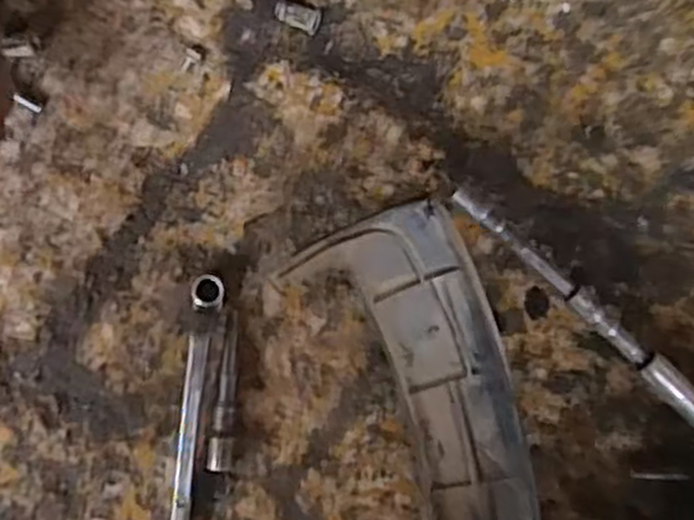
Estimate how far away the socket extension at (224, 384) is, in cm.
43.4
